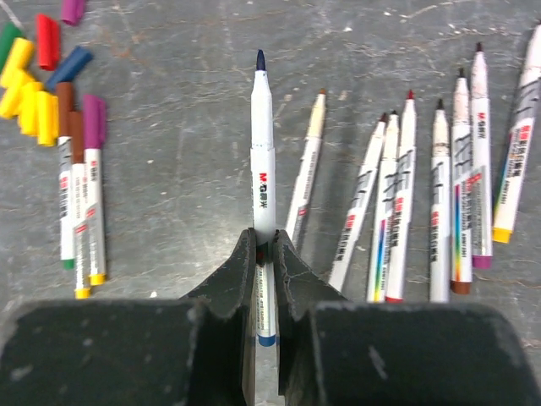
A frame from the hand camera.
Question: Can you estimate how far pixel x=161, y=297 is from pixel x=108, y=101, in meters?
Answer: Best guess: 0.153 m.

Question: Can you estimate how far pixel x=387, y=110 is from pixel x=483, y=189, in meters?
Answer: Best guess: 0.074 m.

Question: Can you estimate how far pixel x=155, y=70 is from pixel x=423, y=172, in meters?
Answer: Best guess: 0.202 m.

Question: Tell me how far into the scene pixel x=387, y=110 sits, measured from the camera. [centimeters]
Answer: 21.1 cm from the camera.

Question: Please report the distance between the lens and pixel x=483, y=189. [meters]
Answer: Roughly 0.190 m from the viewpoint.

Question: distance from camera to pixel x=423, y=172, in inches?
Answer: Roughly 8.0 in.

